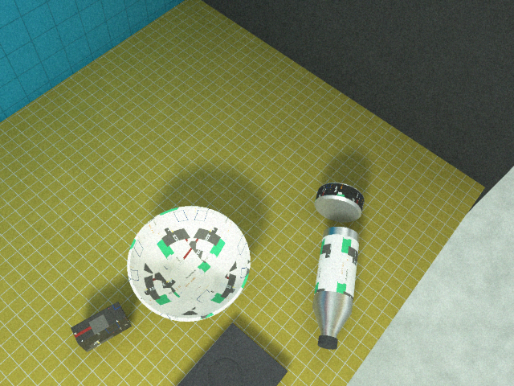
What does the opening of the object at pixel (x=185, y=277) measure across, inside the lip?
Approximately 0.179 meters
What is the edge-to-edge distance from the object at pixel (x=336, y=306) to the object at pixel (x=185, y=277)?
Approximately 0.121 meters
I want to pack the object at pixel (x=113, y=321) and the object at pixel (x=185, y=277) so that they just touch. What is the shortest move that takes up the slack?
Approximately 0.035 meters
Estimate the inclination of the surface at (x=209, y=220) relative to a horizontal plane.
Approximately 67°
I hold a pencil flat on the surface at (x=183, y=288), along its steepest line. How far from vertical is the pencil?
Approximately 90°
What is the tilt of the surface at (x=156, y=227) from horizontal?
Approximately 71°
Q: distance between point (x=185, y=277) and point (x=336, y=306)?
Approximately 0.255 meters
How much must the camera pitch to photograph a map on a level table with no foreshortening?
Approximately 30°
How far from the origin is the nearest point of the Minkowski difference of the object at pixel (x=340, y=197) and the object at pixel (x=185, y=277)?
Approximately 0.163 meters
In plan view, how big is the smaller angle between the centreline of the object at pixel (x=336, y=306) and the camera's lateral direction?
Approximately 78°
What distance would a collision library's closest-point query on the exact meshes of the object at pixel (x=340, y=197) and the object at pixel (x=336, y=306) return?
Approximately 0.037 meters
